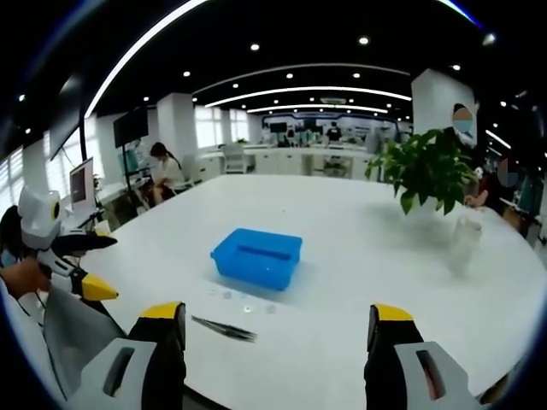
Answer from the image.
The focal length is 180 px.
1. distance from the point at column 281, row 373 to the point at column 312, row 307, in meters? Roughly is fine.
About 0.13 meters apart.
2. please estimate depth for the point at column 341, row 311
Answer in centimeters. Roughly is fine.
That's 27 centimeters.
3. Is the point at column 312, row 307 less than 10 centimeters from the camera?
no
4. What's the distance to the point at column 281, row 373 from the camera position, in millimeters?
Around 178 millimeters.
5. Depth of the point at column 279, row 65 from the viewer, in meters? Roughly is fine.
About 2.68 meters from the camera.
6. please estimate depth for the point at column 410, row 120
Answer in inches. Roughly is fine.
The depth is 150 inches.
